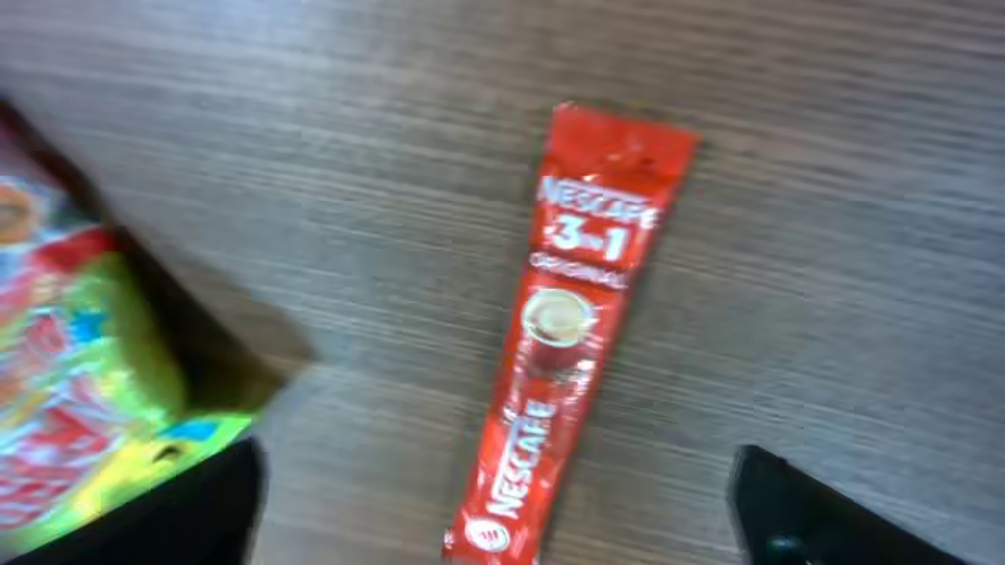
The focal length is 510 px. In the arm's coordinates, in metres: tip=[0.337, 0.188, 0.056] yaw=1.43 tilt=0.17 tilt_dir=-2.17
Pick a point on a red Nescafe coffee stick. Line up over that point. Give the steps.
Red Nescafe coffee stick: pixel (569, 314)
Spot straight below the gripper: (526, 343)
Offset right in the image ≈ 0.012 m
Offset up in the image ≈ 0.009 m
Image right, in the arm's axes = (cos(yaw), sin(yaw)) = (cos(1.43), sin(1.43)) = (0.140, 0.990)
Image up, in the arm's axes = (-sin(yaw), cos(yaw)) = (-0.990, 0.140)
Move = offset right × image right + offset up × image up = 0.012 × (0.140, 0.990) + 0.009 × (-0.990, 0.140) = (-0.007, 0.013) m
Goal = tip + move = (0.337, 0.188) + (-0.007, 0.013) = (0.330, 0.201) m
Length of the move = √((-0.007)² + 0.013²) = 0.015 m
Lined up before the move (within 0.02 m)? 0.015 < 0.02, so yes
